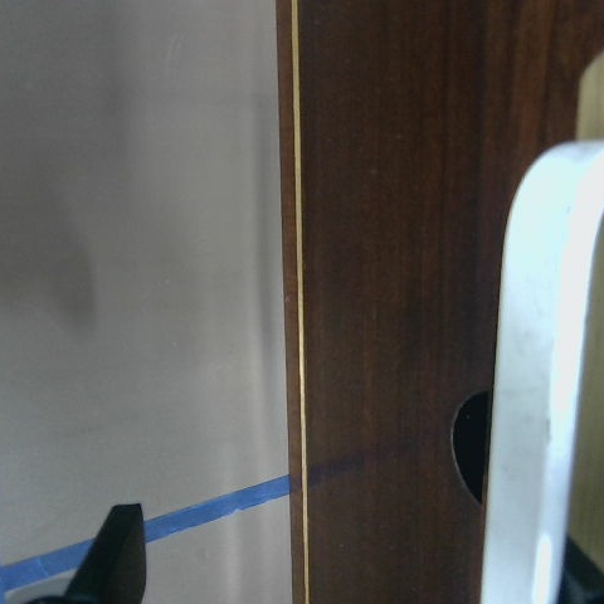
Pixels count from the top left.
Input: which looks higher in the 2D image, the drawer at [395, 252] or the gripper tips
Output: the drawer at [395, 252]
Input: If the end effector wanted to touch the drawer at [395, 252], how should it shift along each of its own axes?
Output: 2.8 centimeters to the right, then 7.1 centimeters up, then 4.0 centimeters forward
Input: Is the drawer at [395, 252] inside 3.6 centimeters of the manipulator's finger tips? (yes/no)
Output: no
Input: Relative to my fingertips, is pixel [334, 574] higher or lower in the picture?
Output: lower
